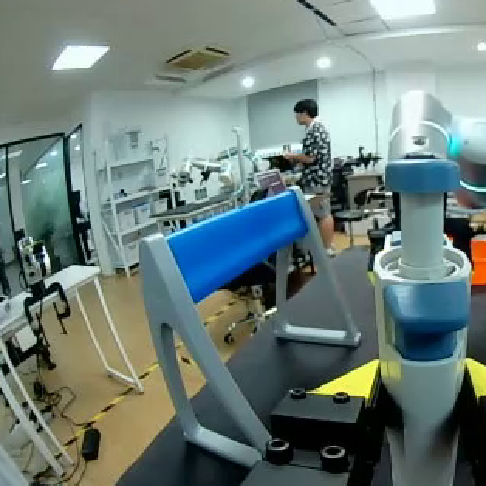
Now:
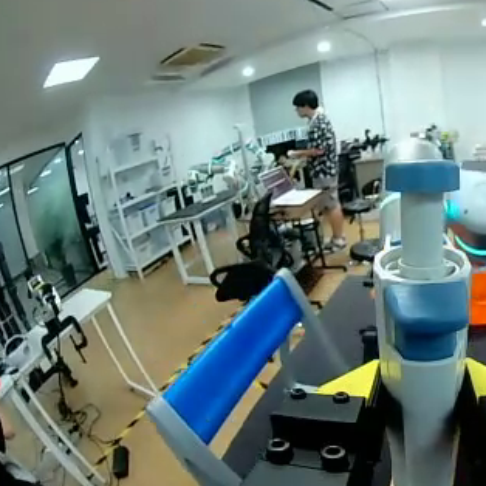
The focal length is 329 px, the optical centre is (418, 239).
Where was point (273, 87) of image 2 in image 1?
[270, 101]
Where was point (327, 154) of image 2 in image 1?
[319, 163]
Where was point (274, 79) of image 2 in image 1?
[273, 93]
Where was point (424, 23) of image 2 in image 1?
[423, 45]
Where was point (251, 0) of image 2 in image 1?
[260, 7]
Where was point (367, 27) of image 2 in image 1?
[367, 45]
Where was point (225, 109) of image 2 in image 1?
[222, 118]
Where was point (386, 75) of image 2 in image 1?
[382, 95]
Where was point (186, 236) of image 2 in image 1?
hidden
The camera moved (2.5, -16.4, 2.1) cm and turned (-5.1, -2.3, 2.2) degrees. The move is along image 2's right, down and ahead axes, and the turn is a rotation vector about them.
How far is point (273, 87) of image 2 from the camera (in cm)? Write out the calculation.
Same point in image 1: (270, 101)
Lens distortion: too large to triangulate
Estimated depth: about 542.5 cm
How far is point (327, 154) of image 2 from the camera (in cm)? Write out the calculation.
Same point in image 1: (319, 163)
Lens distortion: too large to triangulate
Estimated depth: about 288.1 cm
